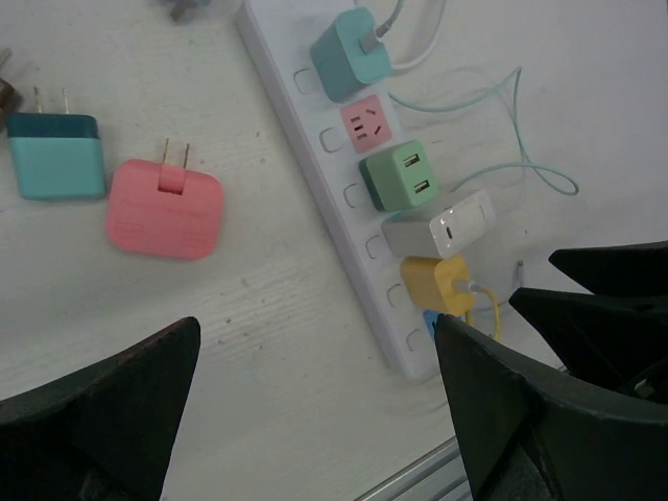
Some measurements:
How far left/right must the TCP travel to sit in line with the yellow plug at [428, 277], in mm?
69 mm right
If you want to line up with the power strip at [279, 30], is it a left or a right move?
left
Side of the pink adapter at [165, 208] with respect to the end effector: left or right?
left
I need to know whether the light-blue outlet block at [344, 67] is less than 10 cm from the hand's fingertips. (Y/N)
N
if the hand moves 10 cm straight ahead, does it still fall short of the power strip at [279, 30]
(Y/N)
Y
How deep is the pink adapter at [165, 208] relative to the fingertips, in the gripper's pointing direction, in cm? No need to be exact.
11 cm
